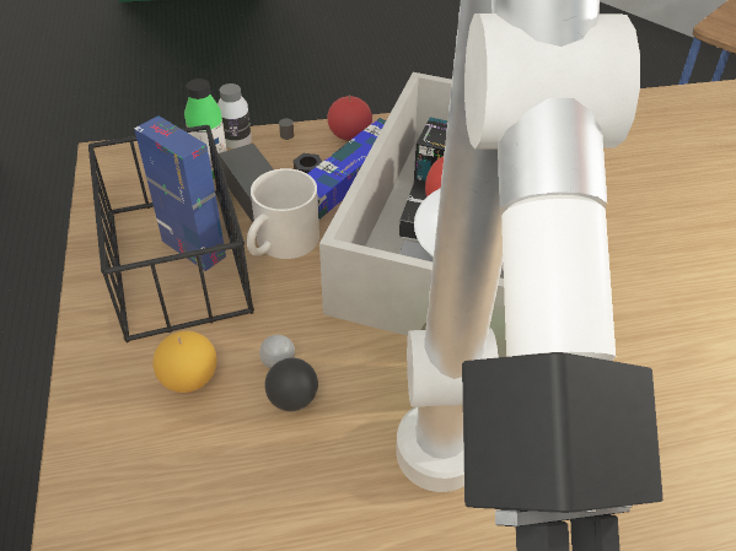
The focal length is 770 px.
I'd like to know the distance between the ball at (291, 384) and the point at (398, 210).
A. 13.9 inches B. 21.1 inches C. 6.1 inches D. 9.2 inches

A.

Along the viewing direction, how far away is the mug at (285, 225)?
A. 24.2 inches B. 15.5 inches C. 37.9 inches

C.

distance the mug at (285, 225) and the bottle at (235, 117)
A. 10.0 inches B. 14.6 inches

A.

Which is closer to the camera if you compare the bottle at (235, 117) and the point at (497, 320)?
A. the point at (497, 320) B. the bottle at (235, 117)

A.

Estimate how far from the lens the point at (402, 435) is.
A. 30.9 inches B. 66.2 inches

A.

